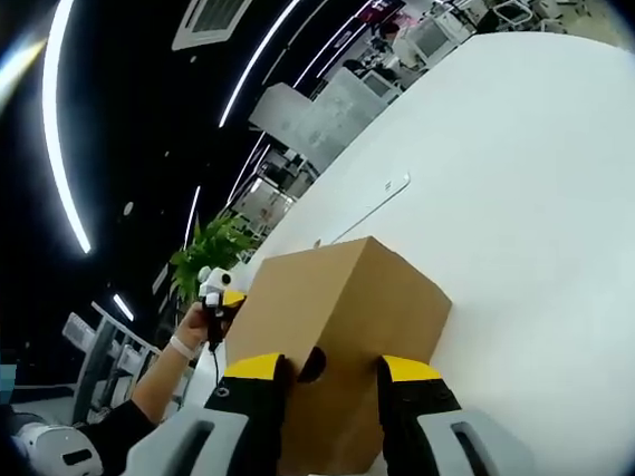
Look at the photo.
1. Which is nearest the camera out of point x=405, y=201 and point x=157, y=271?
point x=405, y=201
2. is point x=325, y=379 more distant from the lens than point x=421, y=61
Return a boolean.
false
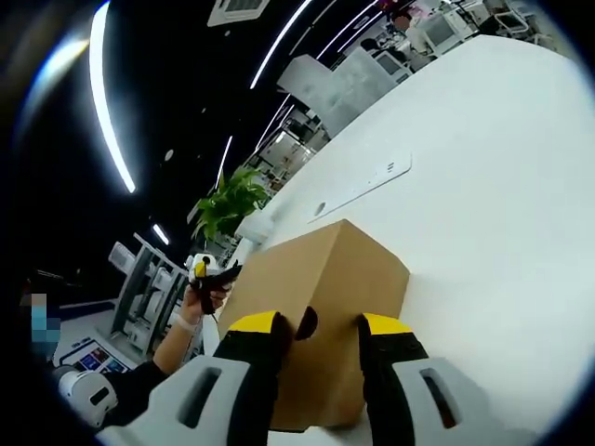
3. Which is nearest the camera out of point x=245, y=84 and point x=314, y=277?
point x=314, y=277
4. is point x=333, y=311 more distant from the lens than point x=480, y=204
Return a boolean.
false
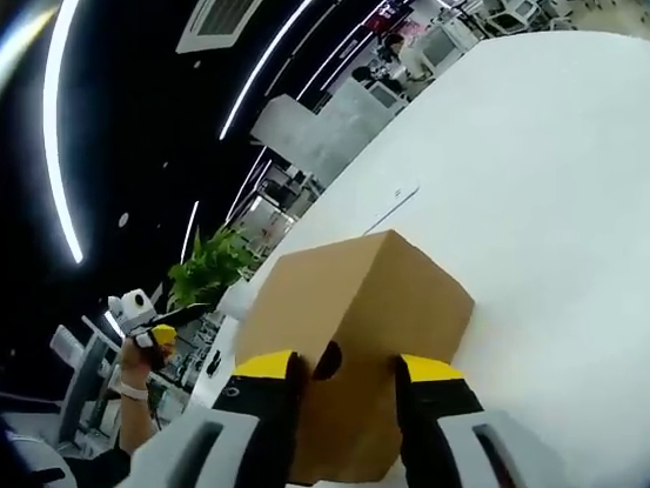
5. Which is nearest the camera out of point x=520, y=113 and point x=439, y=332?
point x=439, y=332
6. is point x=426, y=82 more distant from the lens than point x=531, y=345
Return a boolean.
true
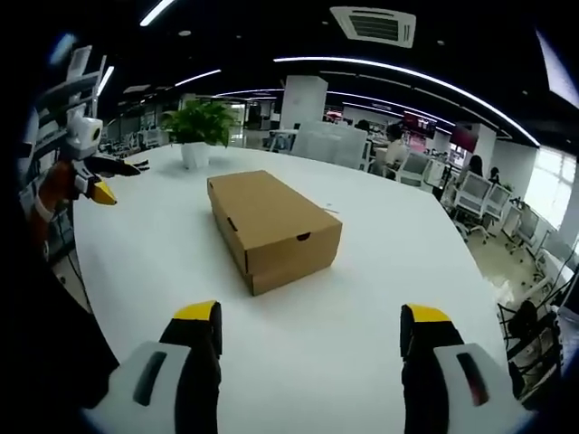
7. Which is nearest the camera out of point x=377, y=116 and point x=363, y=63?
point x=363, y=63
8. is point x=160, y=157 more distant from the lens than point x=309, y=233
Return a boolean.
true
